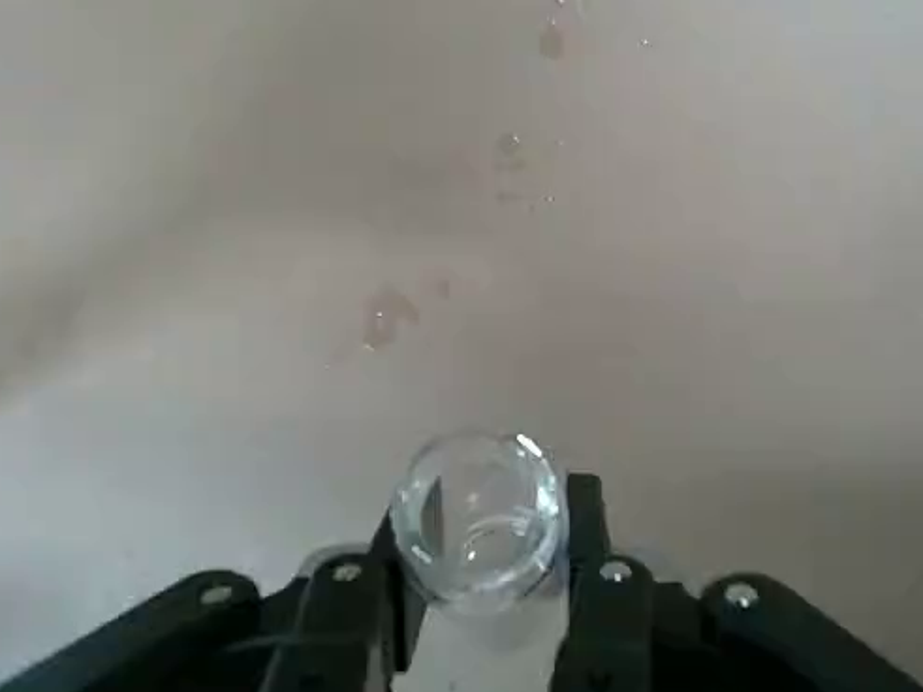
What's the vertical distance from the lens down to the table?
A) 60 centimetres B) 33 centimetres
B) 33 centimetres
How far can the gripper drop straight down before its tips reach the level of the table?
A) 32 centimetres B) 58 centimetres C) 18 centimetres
C) 18 centimetres
